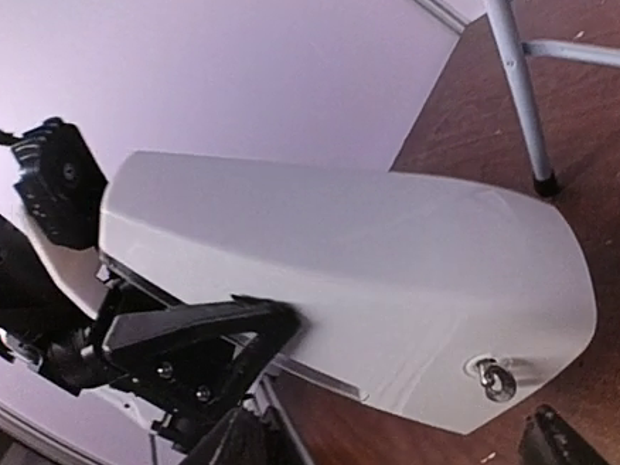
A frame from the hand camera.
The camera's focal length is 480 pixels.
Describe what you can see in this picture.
A white, tapered object with a metal winding key is held sideways by black gripper fingers, with a pale wall, a brown floor and a grey metal leg behind it.
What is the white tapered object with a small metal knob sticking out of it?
Probably a metronome
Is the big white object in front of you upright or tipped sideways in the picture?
Tipped sideways
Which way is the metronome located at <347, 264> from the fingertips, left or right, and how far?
Left 1.4 centimetres
